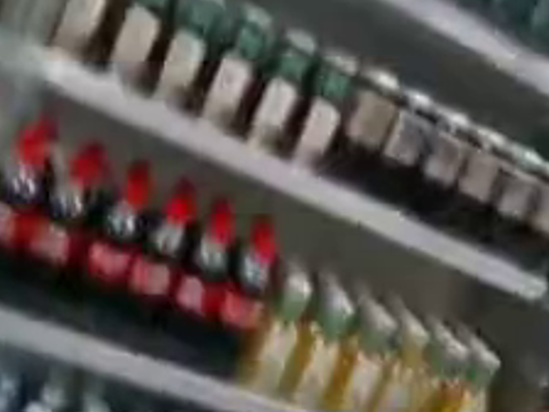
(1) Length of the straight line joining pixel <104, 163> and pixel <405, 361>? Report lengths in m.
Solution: about 0.586 metres
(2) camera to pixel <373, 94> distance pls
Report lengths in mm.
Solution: about 1347 millimetres
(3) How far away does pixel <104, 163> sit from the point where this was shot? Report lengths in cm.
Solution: about 142.2 centimetres
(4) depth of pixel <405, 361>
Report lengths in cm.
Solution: about 136.4 centimetres
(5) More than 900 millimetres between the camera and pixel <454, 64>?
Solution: yes
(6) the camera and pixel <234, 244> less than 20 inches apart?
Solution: no
